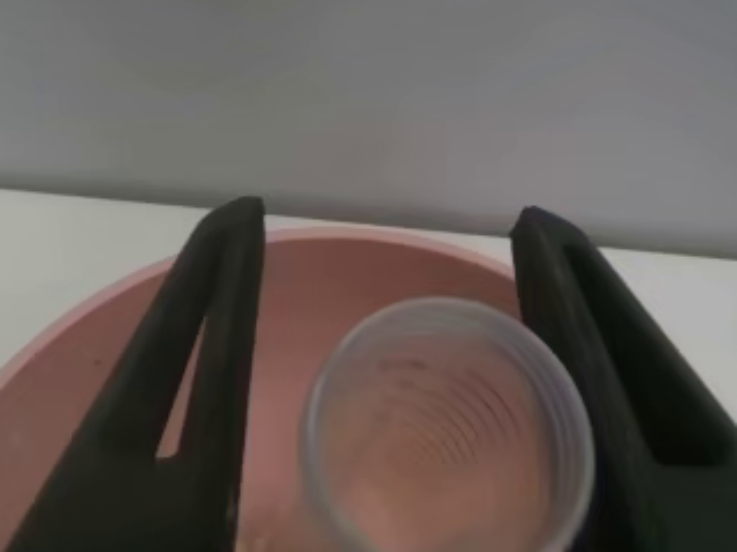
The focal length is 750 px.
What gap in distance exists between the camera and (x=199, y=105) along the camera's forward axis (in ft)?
0.710

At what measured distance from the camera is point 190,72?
0.678 ft

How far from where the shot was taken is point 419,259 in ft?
0.532

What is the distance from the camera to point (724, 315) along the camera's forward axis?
0.248m

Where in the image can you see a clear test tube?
[447,449]

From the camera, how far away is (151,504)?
0.238ft

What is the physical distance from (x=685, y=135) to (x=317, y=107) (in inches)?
4.17

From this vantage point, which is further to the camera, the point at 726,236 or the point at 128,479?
the point at 726,236

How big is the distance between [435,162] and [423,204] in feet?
0.065

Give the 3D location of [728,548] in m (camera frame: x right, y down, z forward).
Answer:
(0.033, 0.025, 0.071)

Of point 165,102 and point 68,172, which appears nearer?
point 165,102

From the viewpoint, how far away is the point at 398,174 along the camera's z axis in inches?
9.35

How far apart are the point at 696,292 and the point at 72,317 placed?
0.197 m

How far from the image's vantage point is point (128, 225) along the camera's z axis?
24.2cm

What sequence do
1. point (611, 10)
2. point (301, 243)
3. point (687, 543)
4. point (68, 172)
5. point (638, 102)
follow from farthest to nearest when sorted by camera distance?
point (68, 172) > point (638, 102) > point (611, 10) > point (301, 243) > point (687, 543)

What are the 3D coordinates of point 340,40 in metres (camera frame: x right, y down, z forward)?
(-0.007, -0.062, 0.196)

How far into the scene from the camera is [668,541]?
71 millimetres

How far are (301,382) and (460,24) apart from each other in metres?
0.098
